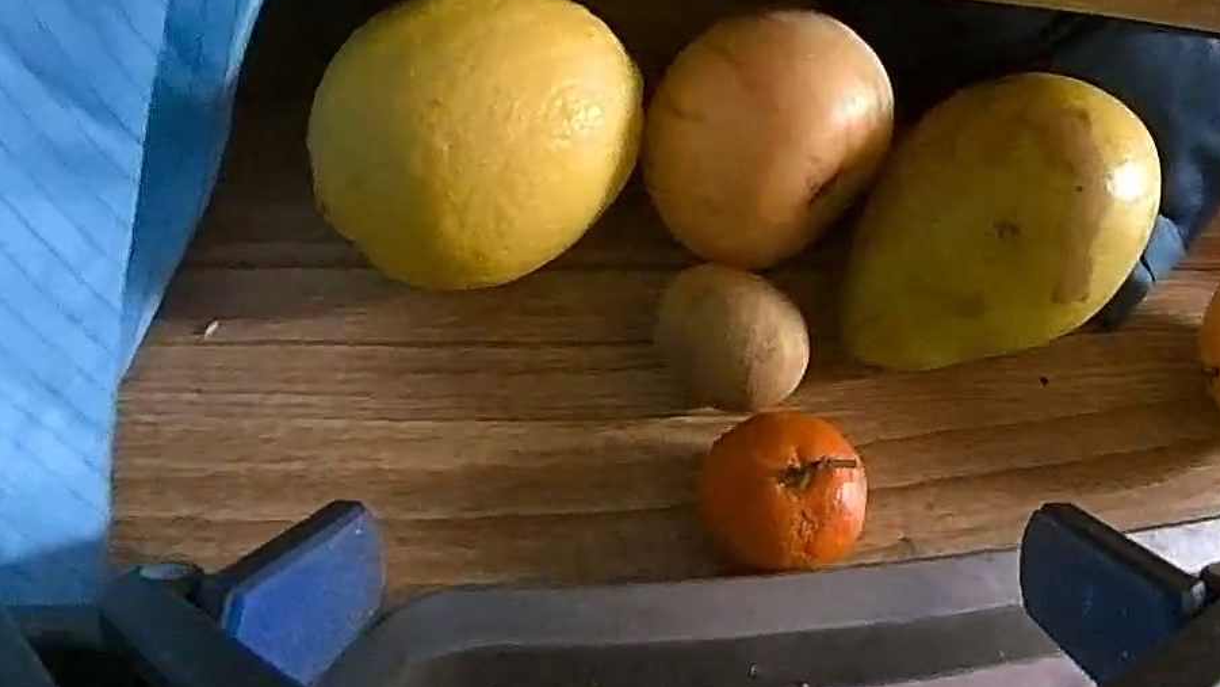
Operator: From this photo, how wide is the lemon seen at (477,119)?
Robot: about 5.7 centimetres
Operator: Determine the distance from the metal tray seen at (898,676) to the lemon seen at (477,119).
Robot: about 12.2 centimetres
